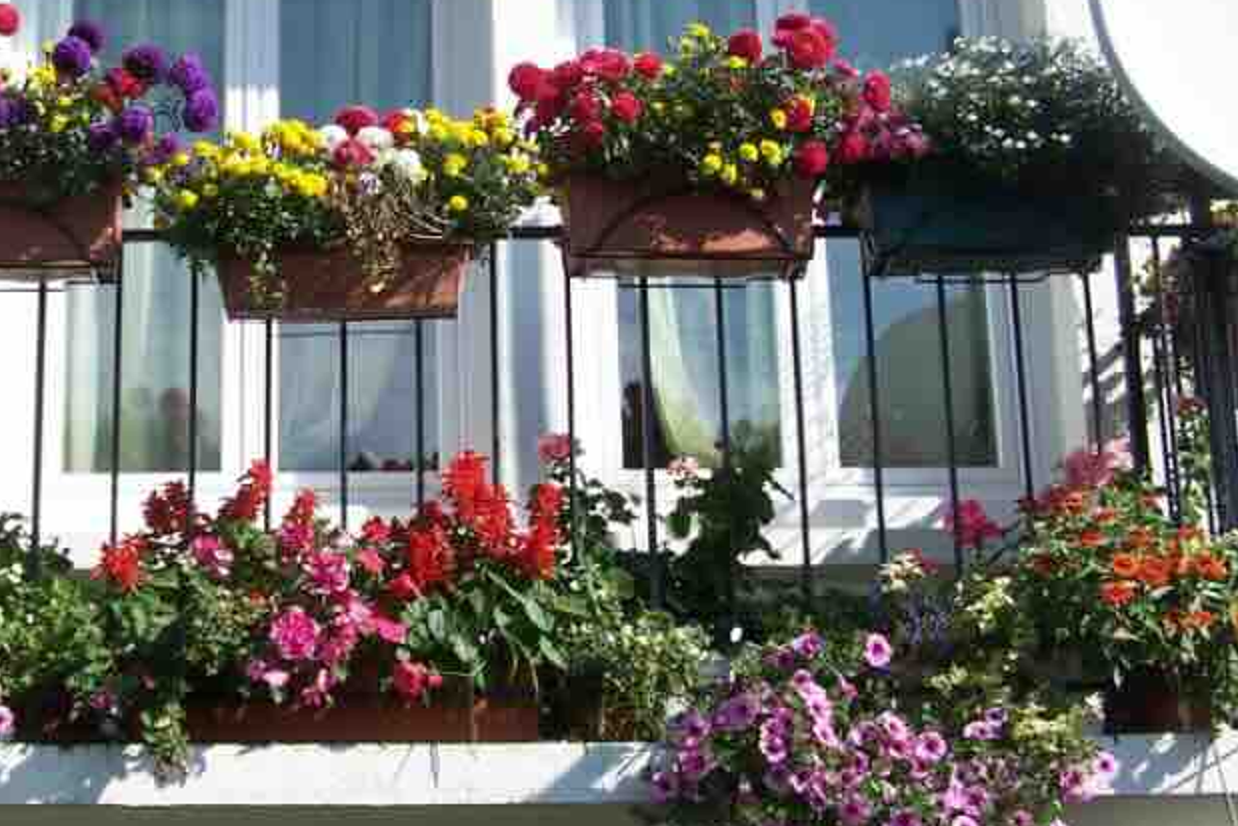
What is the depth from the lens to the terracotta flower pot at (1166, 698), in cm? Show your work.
Edges: (1104, 702), (1210, 702)
Real size across the view ~ 25.8 cm
Apparent size = 1210 - 1104 = 106 px
Focal length ~ 2560 px
Depth = focal length * real size / apparent size = 2560 * 25.8 / 106 = 623.1 cm
